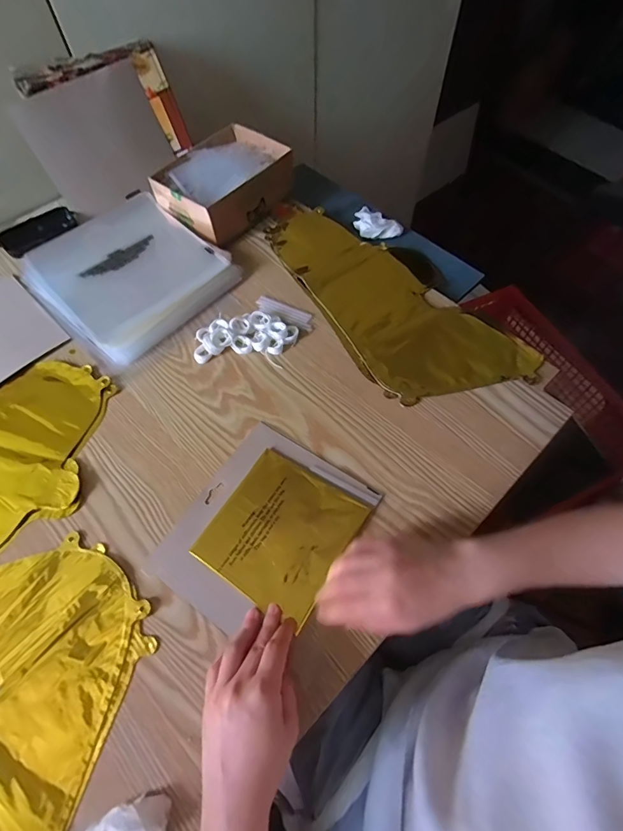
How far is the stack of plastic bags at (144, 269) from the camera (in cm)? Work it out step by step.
Endpoints: (59, 322), (186, 227)
Real span ≈ 22.2 cm
Apparent span = sqrt((186 - 59)^2 + (322 - 227)^2) = 159 px
Focal length ≈ 420 px
Distance = focal length * real span / apparent span = 420 * 22.2 / 159 = 58.6 cm
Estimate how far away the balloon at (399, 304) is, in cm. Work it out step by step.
Endpoints: (287, 217), (530, 381)
Real span ≈ 40.6 cm
Apparent span = sqrt((530 - 287)^2 + (381 - 217)^2) = 293 px
Distance = focal length * real span / apparent span = 420 * 40.6 / 293 = 58.2 cm
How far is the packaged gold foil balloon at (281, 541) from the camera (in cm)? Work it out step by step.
Endpoints: (315, 474), (242, 594)
Real span ≈ 14.5 cm
Apparent span = sqrt((315 - 242)^2 + (594 - 474)^2) = 140 px
Distance = focal length * real span / apparent span = 420 * 14.5 / 140 = 43.5 cm
